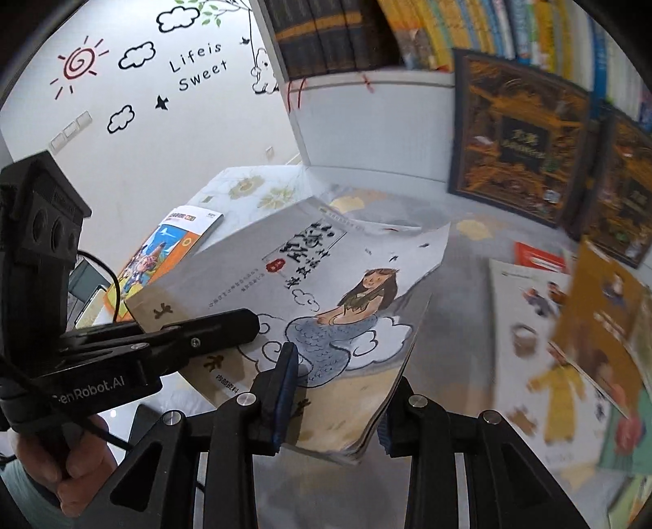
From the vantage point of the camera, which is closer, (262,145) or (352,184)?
(352,184)

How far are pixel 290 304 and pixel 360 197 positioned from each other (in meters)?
0.276

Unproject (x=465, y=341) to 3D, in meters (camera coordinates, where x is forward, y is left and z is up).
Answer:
(0.207, -0.129, -0.050)

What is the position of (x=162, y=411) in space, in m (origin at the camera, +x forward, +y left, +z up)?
(0.224, 0.198, -0.146)

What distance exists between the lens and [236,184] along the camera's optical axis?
50.4 centimetres

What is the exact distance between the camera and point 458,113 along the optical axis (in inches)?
9.24

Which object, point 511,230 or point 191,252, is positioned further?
point 191,252

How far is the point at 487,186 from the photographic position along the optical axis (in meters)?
0.291

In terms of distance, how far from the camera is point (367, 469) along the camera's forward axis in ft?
0.536

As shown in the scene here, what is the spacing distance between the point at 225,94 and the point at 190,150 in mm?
474

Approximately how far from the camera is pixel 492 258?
0.255m

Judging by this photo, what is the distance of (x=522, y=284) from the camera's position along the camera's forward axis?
8.42 inches

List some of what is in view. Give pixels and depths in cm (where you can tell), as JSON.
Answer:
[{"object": "white bookshelf", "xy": [367, 121], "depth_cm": 33.9}, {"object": "glossy white table", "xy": [452, 292], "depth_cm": 24.1}, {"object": "white wall", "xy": [196, 68]}]

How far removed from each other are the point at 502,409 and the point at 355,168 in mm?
439

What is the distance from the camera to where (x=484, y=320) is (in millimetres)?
214

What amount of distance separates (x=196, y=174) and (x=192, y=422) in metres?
1.607

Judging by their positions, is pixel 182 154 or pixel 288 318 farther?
pixel 182 154

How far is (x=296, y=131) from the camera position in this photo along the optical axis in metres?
0.414
